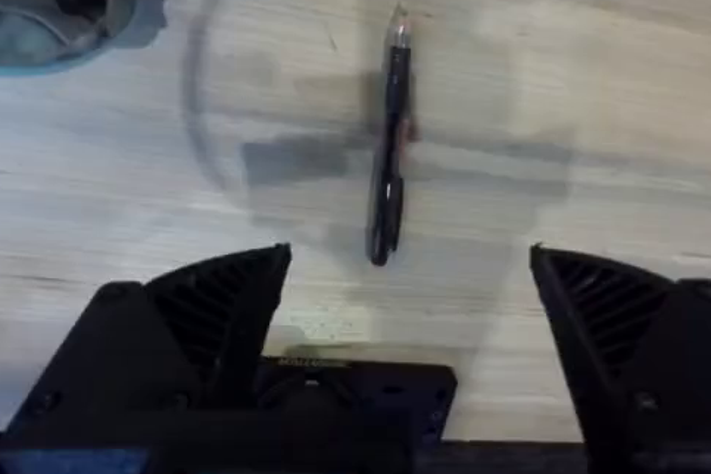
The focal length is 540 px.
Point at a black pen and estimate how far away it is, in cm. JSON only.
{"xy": [387, 189], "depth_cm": 30.6}
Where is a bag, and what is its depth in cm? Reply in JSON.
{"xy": [31, 12], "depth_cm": 20.3}
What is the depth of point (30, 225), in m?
0.286
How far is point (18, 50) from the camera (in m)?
0.189
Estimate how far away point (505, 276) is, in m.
0.355
